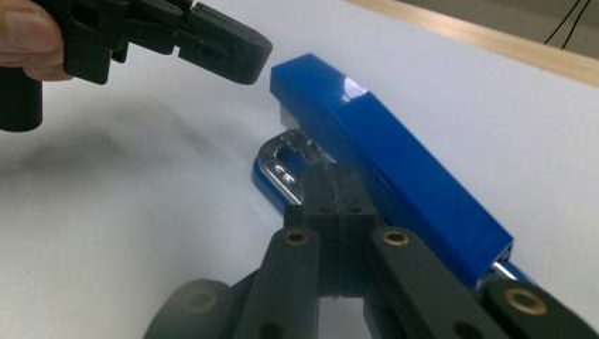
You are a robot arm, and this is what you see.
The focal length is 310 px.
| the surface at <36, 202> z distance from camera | 16.0 centimeters. |
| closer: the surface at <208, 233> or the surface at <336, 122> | The surface at <336, 122>. |
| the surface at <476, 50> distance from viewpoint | 25.4 centimeters. |
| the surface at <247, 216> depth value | 14.9 centimeters. |
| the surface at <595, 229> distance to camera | 13.8 centimeters. |
